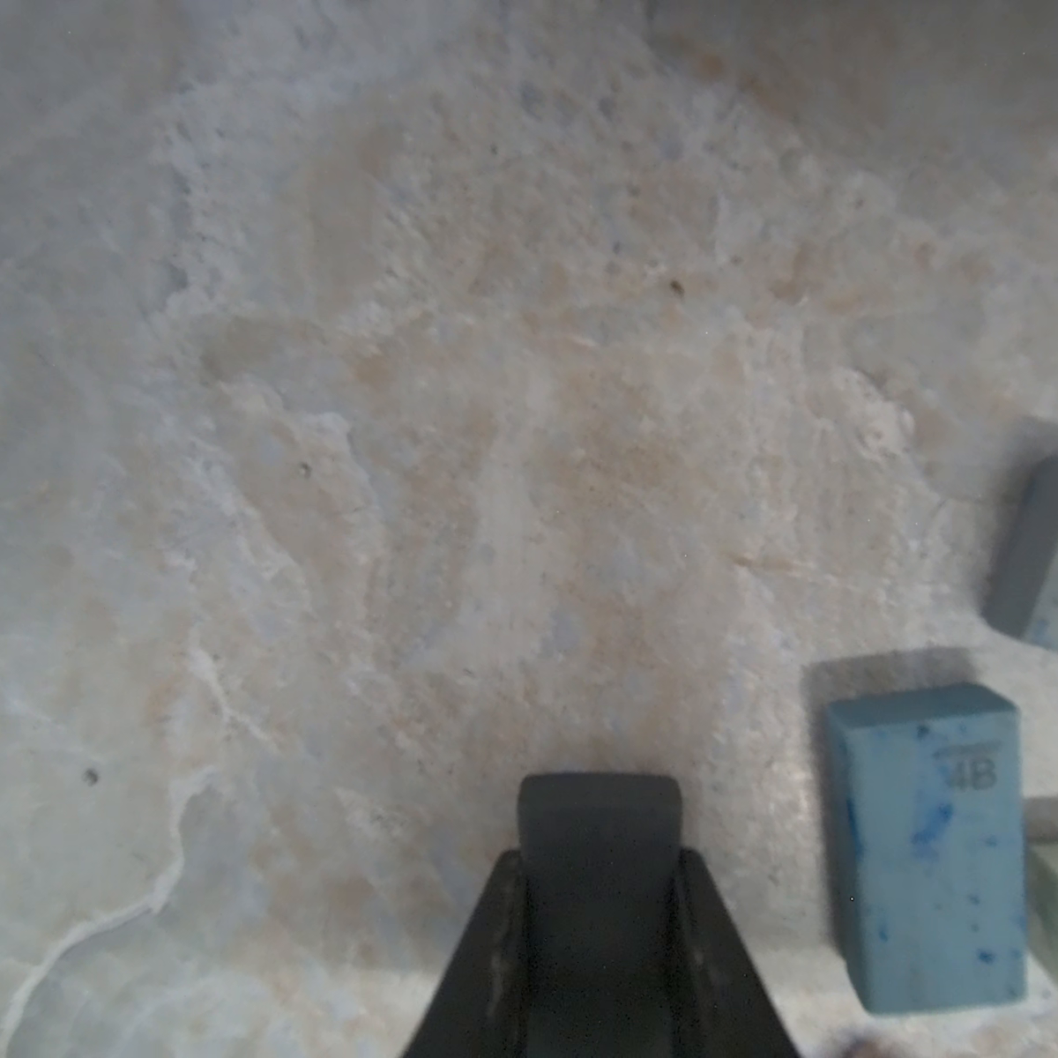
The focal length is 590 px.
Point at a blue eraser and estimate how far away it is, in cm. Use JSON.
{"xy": [927, 824], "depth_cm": 8.6}
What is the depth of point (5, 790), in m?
0.099
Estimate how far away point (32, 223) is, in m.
0.086
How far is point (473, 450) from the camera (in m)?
0.089
